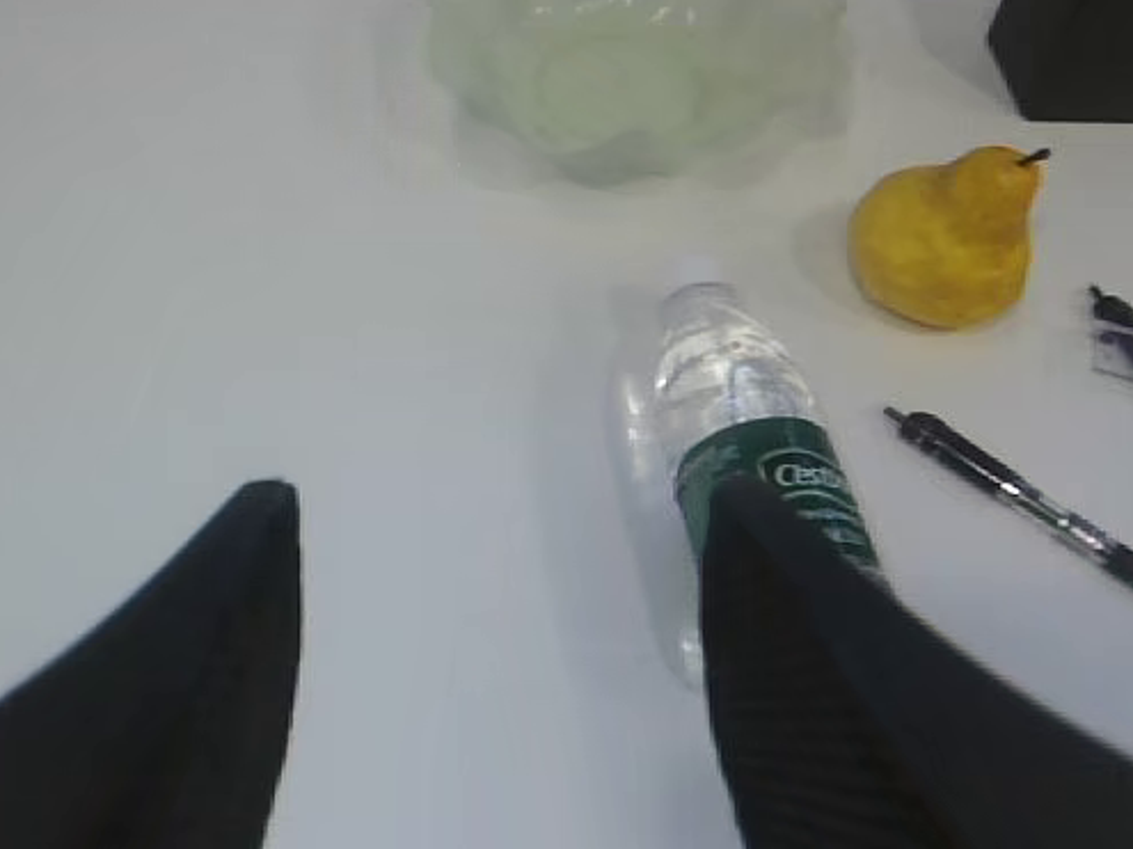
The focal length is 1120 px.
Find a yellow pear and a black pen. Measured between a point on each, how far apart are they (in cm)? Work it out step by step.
Yellow pear: pixel (941, 232), depth ≈ 46.4 cm
Black pen: pixel (925, 431), depth ≈ 45.7 cm
Offset in the image plane ≈ 8.1 cm
Depth offset = 46.4 - 45.7 = 0.7 cm
Distance = sqrt(offset in the image plane^2 + depth offset^2) = sqrt(8.1^2 + 0.7^2) = 8.1 cm
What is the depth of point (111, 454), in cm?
45.7
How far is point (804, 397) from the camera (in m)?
0.417
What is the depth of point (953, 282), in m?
0.468
